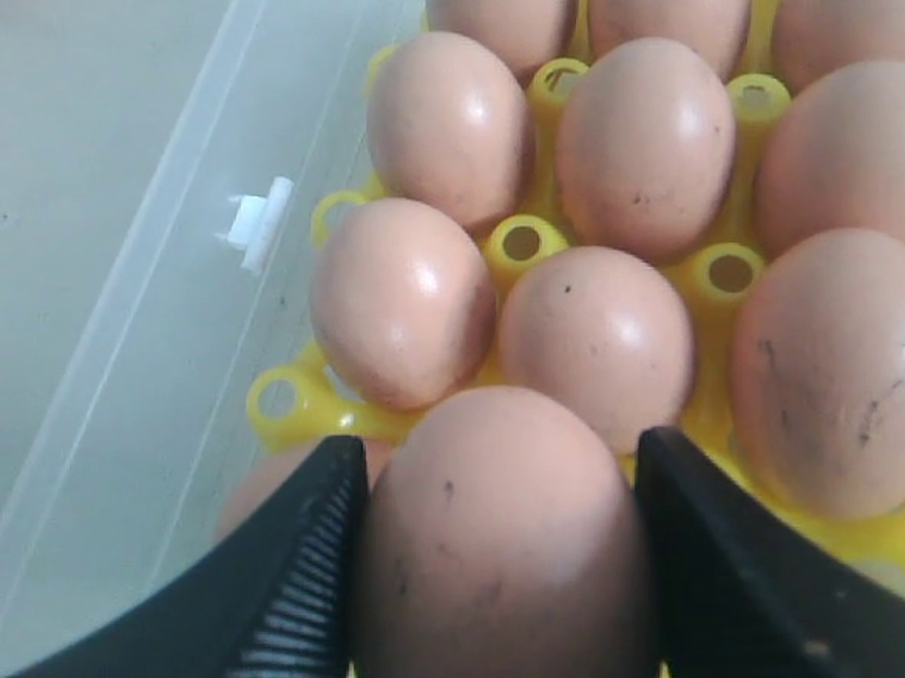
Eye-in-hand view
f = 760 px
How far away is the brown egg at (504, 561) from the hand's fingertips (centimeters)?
Estimated at 3.0 cm.
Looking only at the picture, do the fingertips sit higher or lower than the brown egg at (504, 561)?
The fingertips are higher in the picture.
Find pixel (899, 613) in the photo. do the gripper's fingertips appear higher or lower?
The gripper's fingertips are higher in the photo.
